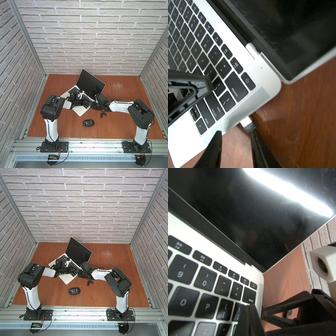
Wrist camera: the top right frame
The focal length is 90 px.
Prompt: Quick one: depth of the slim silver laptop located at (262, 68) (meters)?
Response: Looks like 0.088 meters.

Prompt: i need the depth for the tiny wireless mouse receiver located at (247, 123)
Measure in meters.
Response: The tiny wireless mouse receiver located at (247, 123) sits about 0.097 meters away.

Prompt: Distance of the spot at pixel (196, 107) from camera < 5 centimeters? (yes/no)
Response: No

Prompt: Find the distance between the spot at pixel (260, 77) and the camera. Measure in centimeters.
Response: 9.0 centimeters or so.

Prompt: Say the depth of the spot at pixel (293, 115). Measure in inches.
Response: Somewhere near 3.4 inches.

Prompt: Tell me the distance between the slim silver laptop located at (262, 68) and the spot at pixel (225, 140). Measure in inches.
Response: 3.7 inches

